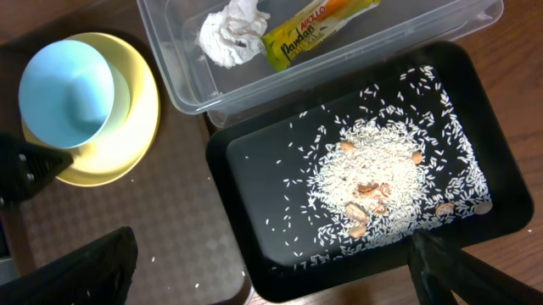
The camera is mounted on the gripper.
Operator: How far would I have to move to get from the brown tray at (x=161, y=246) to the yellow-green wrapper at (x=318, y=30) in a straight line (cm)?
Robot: 31 centimetres
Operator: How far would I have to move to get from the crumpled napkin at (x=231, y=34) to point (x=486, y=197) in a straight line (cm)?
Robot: 31 centimetres
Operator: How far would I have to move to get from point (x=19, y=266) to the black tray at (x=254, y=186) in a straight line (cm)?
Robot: 33 centimetres
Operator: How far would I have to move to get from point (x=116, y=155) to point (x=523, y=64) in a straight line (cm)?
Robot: 46 centimetres
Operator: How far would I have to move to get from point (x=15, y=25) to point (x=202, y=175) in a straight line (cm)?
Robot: 34 centimetres
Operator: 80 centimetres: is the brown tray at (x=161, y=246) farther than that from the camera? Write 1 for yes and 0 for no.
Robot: 0
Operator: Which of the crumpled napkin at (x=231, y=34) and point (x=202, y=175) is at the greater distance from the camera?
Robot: point (x=202, y=175)
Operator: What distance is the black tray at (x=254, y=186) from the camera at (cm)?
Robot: 32 centimetres
